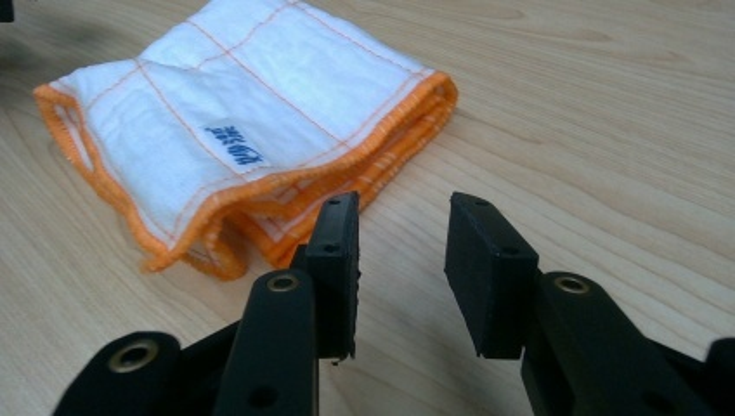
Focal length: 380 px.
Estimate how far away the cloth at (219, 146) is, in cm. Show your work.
Real span ≈ 13.6 cm
Edge pixels: (108, 202), (405, 55)
Span in the image = √((405 − 108)² + (202 − 55)²) = 331 px
Distance from the camera = focal length × real span / span in the image = 380 × 13.6 / 331 = 15.6 cm
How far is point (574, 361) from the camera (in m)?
0.05
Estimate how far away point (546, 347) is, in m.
0.07
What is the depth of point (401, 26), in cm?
22.8
